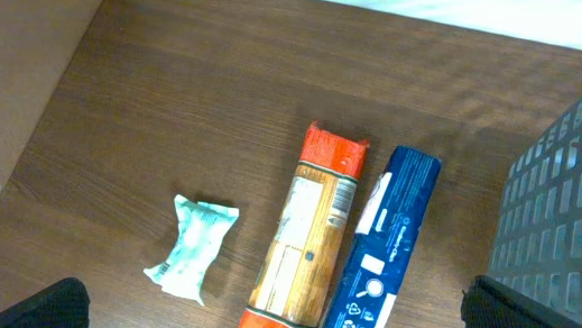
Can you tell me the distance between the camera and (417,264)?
17.25 inches

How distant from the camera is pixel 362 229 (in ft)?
1.287

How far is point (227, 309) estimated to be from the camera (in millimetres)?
444

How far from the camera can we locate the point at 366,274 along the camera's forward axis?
0.374 m

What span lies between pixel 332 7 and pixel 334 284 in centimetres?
40.7

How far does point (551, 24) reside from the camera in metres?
0.481

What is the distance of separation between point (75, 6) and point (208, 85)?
0.823 feet

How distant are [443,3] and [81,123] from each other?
55.2 cm

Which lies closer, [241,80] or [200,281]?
[200,281]

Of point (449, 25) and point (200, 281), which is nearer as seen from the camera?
point (200, 281)

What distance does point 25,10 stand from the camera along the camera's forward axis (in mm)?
489

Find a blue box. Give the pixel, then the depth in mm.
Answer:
(377, 264), 377 mm

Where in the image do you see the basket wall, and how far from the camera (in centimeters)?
(575,208), 22.8 centimeters

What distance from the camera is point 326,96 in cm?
51.8

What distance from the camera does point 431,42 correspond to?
0.527 meters

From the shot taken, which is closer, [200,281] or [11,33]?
[200,281]

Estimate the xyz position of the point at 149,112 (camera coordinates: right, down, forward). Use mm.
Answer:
(-209, -75, 539)

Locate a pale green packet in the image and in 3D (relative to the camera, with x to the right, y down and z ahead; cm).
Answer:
(193, 247), at (-11.7, 10.1, 43.7)

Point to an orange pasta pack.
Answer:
(304, 242)

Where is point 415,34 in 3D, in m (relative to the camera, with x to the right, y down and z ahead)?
(0.182, -0.189, 0.534)

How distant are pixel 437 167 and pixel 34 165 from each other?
1.825ft
